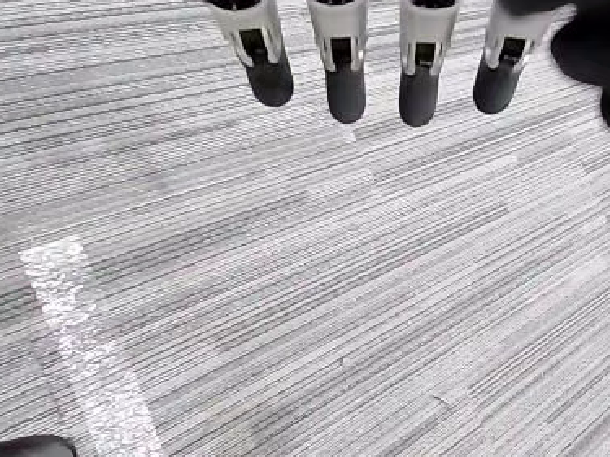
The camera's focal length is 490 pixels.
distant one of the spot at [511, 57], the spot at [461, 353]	the spot at [461, 353]
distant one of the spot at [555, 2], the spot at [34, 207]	the spot at [34, 207]
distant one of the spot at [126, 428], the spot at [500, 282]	the spot at [500, 282]
